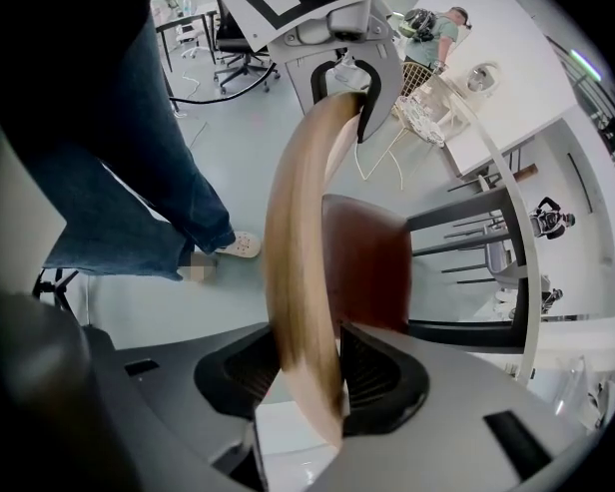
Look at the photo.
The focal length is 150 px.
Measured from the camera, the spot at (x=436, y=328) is 11.4 inches away.
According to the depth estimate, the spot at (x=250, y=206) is 30.5 inches from the camera.
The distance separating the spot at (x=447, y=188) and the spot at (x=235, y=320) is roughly 89.8 inches.
